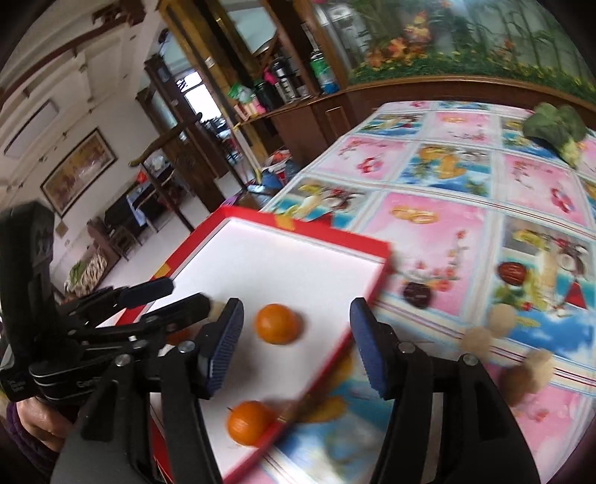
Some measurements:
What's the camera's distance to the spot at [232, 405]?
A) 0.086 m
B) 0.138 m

B)

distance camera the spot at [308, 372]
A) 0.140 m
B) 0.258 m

A)

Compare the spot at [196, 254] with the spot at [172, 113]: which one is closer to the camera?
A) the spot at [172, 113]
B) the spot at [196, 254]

B)

